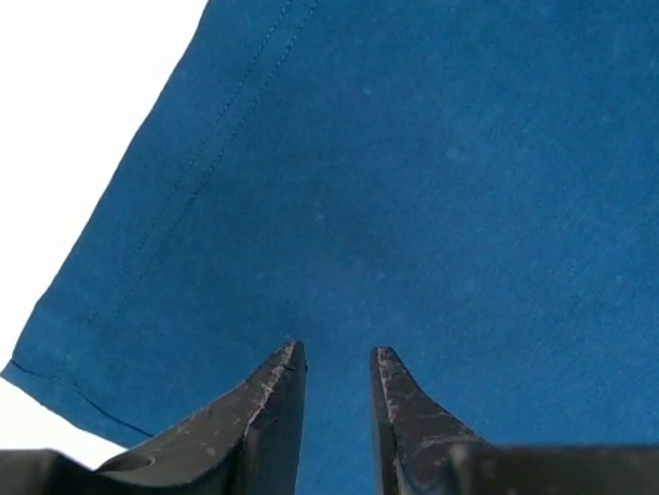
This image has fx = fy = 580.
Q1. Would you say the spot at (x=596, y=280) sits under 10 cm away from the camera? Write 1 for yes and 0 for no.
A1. 0

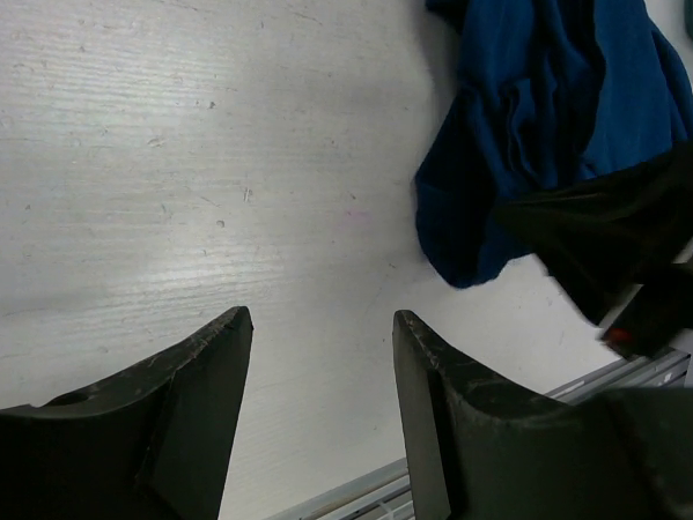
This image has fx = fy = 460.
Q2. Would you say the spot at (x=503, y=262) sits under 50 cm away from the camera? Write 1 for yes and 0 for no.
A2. 1

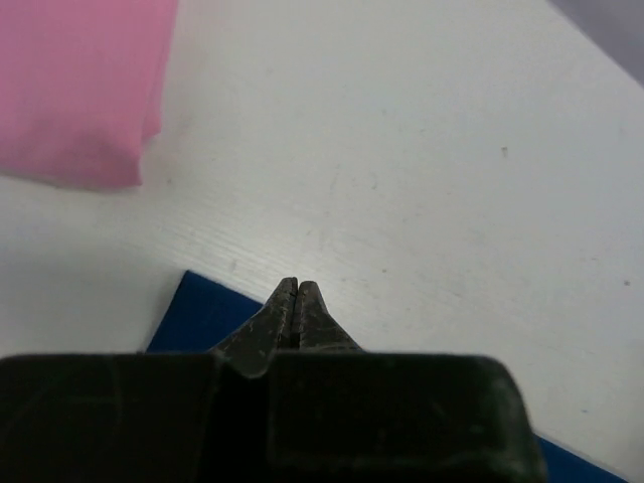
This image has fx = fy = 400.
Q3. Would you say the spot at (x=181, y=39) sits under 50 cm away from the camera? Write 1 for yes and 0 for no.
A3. 1

